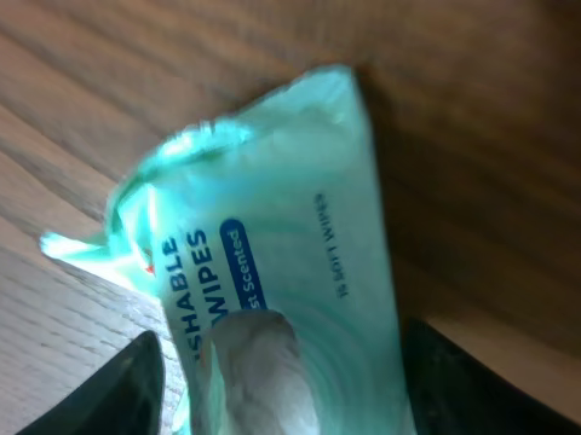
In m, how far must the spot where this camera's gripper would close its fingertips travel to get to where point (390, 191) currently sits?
0.05

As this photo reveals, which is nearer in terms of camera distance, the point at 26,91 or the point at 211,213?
the point at 211,213

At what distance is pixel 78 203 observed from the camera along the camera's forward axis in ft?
0.36

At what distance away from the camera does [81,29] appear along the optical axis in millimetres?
99

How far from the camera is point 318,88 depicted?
93mm

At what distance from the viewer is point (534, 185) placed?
9.7 cm

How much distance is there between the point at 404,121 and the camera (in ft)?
0.32

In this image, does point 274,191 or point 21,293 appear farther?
point 21,293

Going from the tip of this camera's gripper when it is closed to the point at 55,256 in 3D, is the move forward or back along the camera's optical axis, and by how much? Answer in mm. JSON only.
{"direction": "forward", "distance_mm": 20}

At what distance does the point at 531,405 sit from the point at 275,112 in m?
0.07

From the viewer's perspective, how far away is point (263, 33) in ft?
0.31

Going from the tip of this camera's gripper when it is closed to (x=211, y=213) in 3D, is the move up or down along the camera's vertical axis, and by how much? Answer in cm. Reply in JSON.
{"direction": "up", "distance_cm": 3.5}

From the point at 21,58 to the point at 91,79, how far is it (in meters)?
0.02

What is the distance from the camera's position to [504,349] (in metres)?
0.11

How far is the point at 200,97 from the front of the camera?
0.328ft

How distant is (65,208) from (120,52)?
0.154 ft

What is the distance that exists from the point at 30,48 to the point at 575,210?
14.5 centimetres

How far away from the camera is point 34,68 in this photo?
0.10 meters

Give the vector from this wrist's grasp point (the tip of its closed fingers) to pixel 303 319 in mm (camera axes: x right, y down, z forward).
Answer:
(8, -11, -6)

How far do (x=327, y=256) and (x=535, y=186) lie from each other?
54mm

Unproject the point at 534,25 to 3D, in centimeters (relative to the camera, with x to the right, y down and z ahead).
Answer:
(5.4, -4.3, 8.9)

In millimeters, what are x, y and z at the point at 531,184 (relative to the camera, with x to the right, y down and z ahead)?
(58, -8, 97)

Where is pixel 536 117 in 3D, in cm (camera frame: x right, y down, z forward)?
(5.7, -2.3, 9.3)

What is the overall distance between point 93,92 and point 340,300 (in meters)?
0.08
